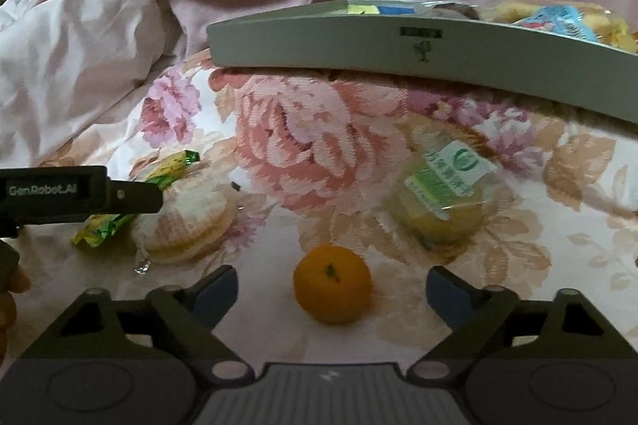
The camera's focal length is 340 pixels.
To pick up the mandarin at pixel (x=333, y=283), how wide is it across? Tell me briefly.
Around 3.6 cm, I'd say.
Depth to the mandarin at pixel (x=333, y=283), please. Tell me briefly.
The depth is 14.2 cm.
